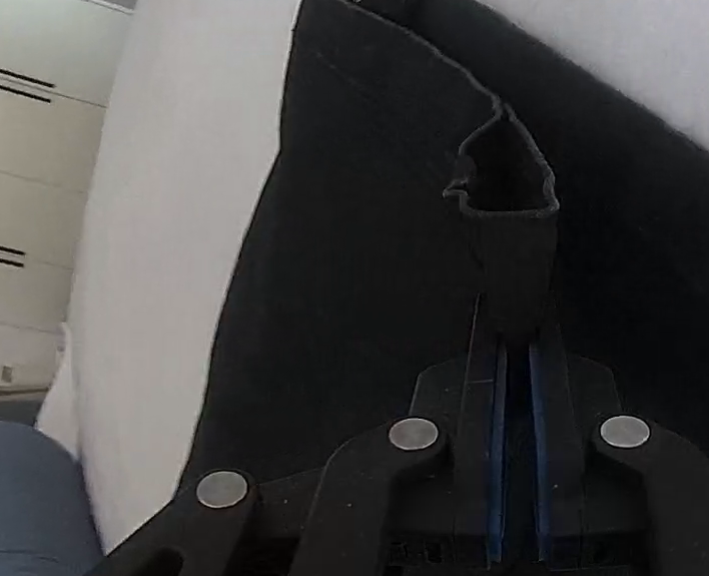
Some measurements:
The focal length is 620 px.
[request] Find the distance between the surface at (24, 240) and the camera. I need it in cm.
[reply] 255.9 centimetres
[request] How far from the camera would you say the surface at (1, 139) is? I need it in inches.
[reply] 89.3 inches
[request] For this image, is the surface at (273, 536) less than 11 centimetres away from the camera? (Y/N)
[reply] Y
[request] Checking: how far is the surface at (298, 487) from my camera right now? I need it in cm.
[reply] 8.8 centimetres
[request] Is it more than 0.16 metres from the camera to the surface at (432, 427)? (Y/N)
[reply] N
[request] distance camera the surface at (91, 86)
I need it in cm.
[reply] 231.4 centimetres
